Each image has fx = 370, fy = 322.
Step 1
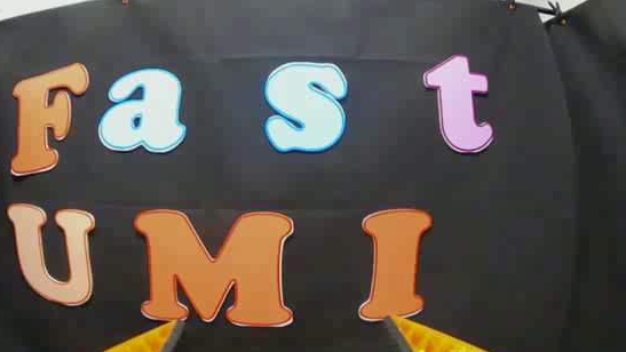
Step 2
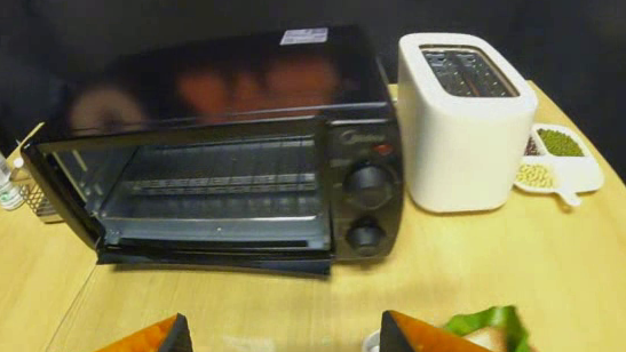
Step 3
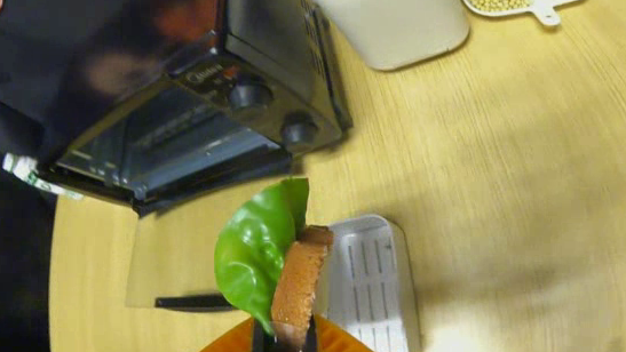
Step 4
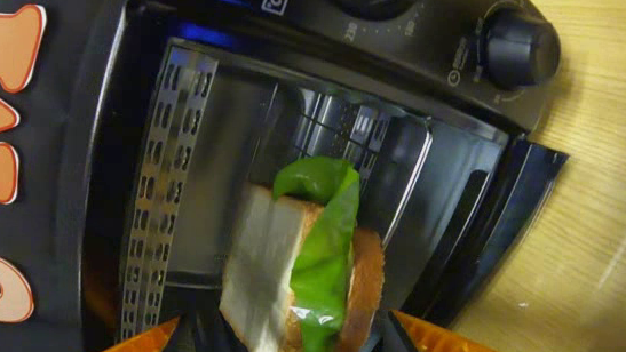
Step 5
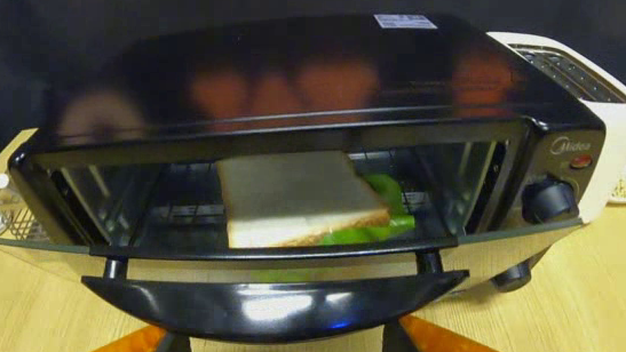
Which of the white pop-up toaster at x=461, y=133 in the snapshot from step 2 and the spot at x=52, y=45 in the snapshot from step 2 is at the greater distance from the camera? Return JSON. {"answer": "spot at x=52, y=45 in the snapshot from step 2"}
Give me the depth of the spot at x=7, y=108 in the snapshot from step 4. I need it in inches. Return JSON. {"answer_in": 15.8}
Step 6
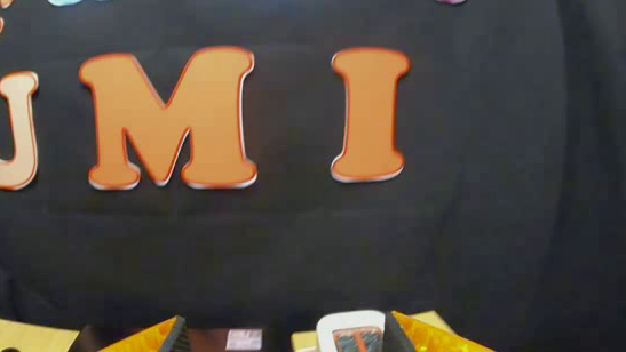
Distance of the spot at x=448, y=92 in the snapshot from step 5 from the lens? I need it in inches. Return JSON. {"answer_in": 6.7}
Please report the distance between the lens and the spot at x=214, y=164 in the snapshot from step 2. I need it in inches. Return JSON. {"answer_in": 16.8}
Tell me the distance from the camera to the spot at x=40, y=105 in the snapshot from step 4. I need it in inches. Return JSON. {"answer_in": 16.8}
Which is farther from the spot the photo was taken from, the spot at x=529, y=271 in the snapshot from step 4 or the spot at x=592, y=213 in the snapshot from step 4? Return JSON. {"answer": "spot at x=529, y=271 in the snapshot from step 4"}
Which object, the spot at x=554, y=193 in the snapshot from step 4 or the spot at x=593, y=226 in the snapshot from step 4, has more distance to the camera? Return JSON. {"answer": "spot at x=554, y=193 in the snapshot from step 4"}
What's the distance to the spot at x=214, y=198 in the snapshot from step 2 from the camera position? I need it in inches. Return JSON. {"answer_in": 15.6}
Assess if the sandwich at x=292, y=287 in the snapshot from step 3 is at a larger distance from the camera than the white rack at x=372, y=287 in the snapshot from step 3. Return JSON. {"answer": false}
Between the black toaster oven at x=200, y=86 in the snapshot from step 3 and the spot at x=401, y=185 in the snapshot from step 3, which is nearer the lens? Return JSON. {"answer": "black toaster oven at x=200, y=86 in the snapshot from step 3"}
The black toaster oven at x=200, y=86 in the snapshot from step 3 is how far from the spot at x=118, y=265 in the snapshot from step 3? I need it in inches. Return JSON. {"answer_in": 17.4}
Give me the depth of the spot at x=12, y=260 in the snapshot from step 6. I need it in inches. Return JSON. {"answer_in": 26.4}
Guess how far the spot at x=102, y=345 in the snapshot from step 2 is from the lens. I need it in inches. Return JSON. {"answer_in": 11.9}
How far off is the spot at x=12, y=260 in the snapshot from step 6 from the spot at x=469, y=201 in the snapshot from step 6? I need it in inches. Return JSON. {"answer_in": 42.7}
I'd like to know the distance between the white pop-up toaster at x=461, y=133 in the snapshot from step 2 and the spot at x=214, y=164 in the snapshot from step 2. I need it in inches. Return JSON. {"answer_in": 10.8}
